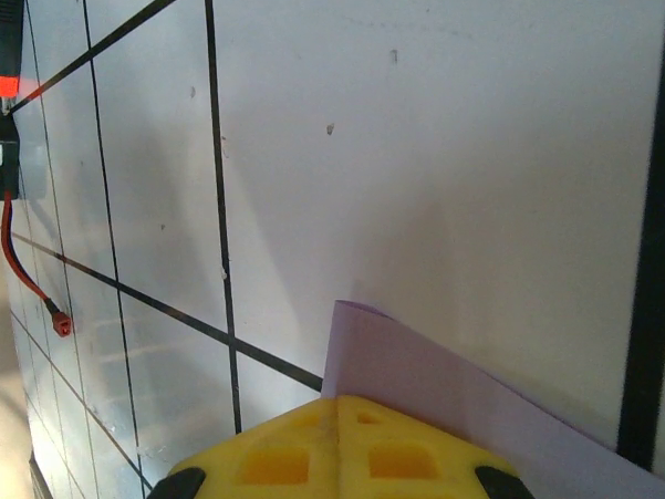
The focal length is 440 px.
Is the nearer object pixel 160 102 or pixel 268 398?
pixel 268 398

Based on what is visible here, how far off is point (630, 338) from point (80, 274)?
0.870ft

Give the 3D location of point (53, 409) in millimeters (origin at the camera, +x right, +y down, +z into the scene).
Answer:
(-254, 146, 388)

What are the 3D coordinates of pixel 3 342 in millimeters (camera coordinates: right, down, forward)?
(-428, 121, 555)

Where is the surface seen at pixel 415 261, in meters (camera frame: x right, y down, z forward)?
(0.015, 0.002, 0.077)

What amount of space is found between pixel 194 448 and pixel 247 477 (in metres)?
0.109

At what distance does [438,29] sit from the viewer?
0.068 meters

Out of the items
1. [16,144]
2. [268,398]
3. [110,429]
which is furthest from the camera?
[16,144]

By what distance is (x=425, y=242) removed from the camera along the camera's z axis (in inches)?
2.96

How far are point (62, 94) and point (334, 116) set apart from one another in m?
0.203

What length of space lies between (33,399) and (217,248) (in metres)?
0.494

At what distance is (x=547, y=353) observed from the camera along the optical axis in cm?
6.3

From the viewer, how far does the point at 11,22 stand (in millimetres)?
256

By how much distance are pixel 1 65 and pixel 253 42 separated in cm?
26.8

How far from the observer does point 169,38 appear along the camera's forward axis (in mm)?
131

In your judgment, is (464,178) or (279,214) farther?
(279,214)

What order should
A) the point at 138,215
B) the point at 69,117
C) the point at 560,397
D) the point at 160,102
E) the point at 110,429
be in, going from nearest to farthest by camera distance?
the point at 560,397 → the point at 160,102 → the point at 138,215 → the point at 69,117 → the point at 110,429

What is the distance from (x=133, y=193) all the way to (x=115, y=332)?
0.269 ft

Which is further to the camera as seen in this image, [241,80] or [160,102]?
[160,102]

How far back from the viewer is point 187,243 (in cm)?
14.1

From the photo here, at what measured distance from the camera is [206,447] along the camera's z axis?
15.4cm

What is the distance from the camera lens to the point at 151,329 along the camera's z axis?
177 mm

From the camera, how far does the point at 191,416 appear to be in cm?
15.9
